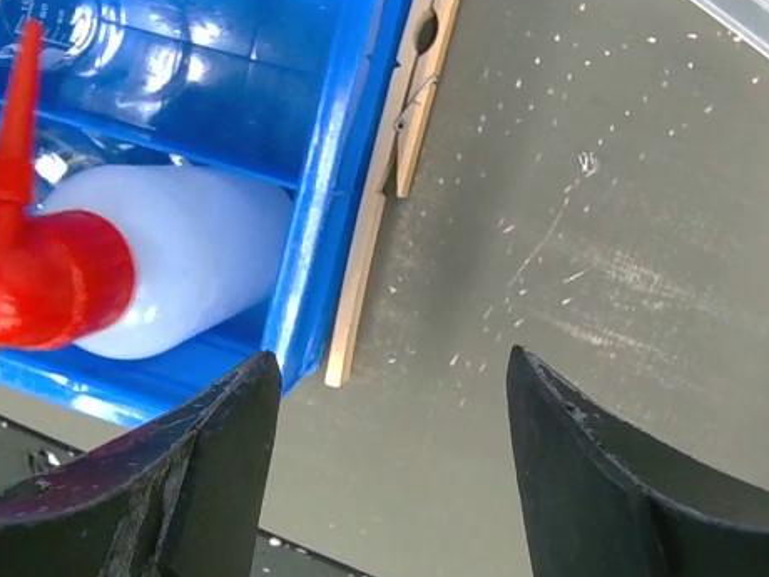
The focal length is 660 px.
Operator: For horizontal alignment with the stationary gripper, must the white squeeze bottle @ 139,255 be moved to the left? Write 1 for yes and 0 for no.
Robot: 0
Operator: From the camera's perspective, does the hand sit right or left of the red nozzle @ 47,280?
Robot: Right
